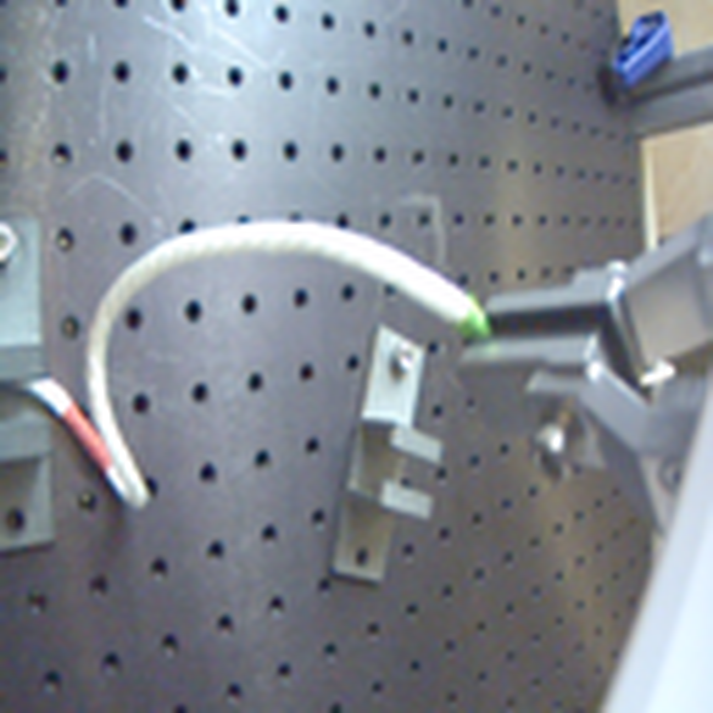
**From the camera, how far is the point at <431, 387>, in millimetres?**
302 millimetres

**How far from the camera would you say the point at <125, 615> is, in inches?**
8 inches

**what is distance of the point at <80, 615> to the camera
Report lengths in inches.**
8 inches

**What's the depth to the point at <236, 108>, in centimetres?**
24 centimetres

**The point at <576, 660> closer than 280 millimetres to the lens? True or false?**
false

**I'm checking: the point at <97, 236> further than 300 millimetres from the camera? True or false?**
false

